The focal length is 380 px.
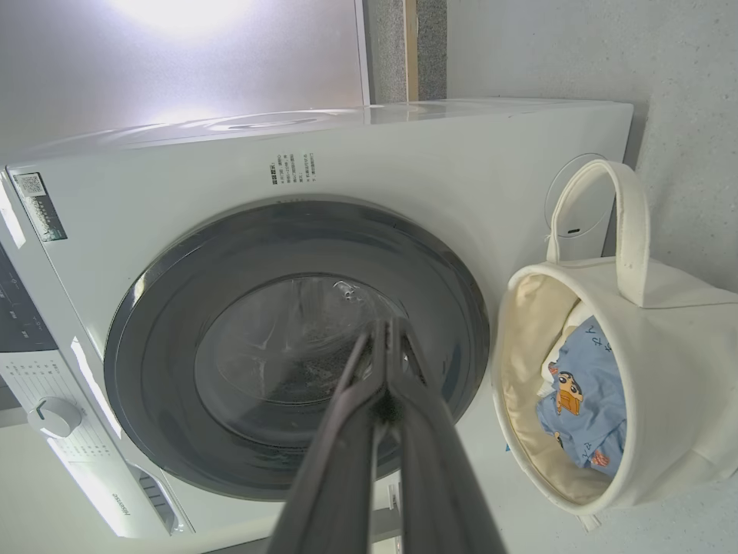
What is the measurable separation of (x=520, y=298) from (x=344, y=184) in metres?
0.274

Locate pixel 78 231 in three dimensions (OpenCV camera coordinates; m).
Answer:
(-0.286, -0.044, 0.377)

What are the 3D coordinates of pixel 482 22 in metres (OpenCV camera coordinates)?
(0.246, -0.555, 0.797)

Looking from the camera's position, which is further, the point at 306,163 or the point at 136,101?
the point at 136,101

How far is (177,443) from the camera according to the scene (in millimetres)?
500

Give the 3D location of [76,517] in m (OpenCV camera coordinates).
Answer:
(-1.106, 0.908, 1.426)

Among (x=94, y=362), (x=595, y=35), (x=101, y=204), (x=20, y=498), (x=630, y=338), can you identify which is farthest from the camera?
(x=20, y=498)

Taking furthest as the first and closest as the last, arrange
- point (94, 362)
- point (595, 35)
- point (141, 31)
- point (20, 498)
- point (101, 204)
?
point (20, 498) → point (141, 31) → point (595, 35) → point (94, 362) → point (101, 204)

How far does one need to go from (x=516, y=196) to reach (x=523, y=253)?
0.269 ft

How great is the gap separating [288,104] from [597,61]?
36.00 inches

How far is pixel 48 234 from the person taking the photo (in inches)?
14.75

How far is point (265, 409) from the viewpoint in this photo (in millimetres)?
564

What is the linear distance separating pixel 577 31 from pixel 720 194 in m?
0.338

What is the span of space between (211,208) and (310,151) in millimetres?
117

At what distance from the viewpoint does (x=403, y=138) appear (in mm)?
398

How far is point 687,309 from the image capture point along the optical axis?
0.325 metres

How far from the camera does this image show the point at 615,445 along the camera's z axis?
0.381m

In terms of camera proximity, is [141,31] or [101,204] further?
[141,31]

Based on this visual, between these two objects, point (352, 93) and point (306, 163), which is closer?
point (306, 163)

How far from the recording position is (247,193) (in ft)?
1.283

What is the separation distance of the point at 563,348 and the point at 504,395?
0.582 ft

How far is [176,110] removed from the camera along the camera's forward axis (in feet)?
3.722

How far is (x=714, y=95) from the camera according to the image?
37.3 cm
